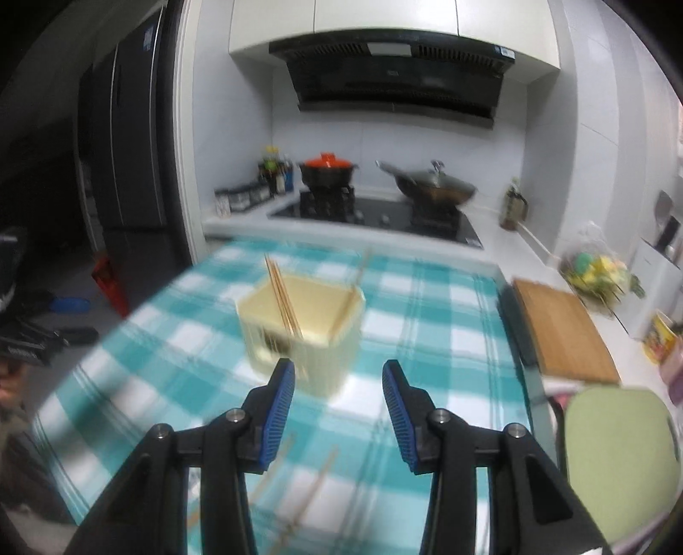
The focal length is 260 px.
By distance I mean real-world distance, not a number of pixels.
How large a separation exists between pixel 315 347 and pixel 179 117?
2.869ft

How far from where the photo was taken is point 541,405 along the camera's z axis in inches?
10.84

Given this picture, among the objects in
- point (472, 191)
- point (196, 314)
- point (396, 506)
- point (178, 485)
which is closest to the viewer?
point (178, 485)

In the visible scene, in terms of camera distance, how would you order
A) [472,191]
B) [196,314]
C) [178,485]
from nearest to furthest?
[178,485]
[196,314]
[472,191]

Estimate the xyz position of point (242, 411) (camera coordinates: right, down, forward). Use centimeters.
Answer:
(-3.1, 3.9, 7.7)

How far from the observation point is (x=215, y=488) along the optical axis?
4.7 centimetres

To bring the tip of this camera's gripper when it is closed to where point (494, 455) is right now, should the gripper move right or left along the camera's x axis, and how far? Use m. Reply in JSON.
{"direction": "right", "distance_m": 0.050}

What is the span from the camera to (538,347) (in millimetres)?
338

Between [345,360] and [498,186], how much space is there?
3.712 ft

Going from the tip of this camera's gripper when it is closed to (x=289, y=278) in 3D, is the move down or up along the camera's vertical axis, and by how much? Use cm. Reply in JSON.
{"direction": "up", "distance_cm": 6.5}

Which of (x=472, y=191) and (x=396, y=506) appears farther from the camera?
(x=472, y=191)

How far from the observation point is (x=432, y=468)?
0.06 meters

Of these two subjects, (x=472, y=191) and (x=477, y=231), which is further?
(x=477, y=231)

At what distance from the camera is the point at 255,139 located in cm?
104.5

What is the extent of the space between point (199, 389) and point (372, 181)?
1.14 m

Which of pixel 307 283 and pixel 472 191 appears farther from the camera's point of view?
pixel 472 191

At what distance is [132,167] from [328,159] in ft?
2.84

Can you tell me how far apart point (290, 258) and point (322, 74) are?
812 mm

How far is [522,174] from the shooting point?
87.1 cm

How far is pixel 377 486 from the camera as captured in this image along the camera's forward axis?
253 mm

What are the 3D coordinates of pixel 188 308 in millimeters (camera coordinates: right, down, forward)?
(-342, 30, 533)

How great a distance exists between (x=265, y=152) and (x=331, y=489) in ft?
4.45

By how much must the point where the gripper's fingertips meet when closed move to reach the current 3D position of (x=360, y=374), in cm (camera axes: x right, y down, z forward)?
(3.6, 9.0, 27.8)

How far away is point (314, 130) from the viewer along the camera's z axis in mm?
1104

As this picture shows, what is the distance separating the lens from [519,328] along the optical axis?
1.395 feet

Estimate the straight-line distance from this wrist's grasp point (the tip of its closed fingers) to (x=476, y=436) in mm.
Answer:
76

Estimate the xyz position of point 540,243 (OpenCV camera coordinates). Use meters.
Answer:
(0.729, -0.187, 0.719)
